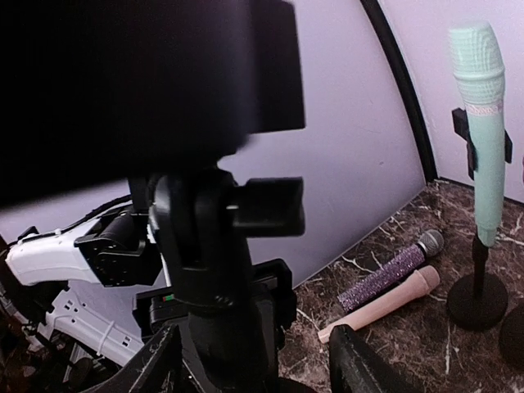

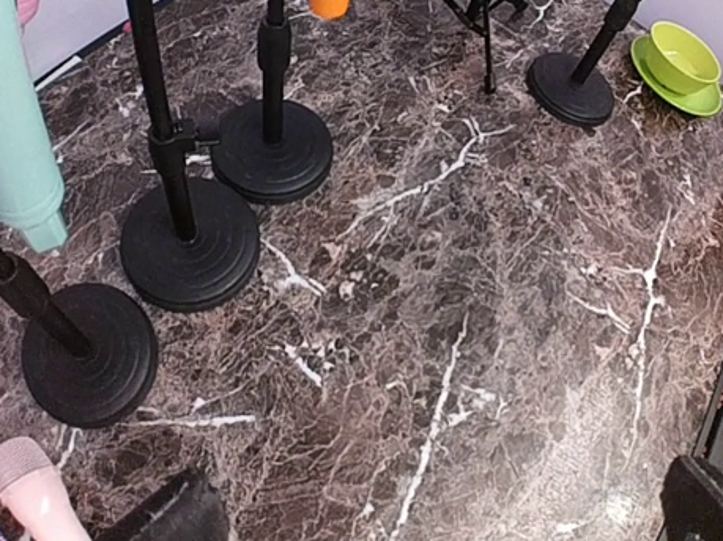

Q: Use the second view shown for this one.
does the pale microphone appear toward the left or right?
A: left
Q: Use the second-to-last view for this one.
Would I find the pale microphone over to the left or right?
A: right
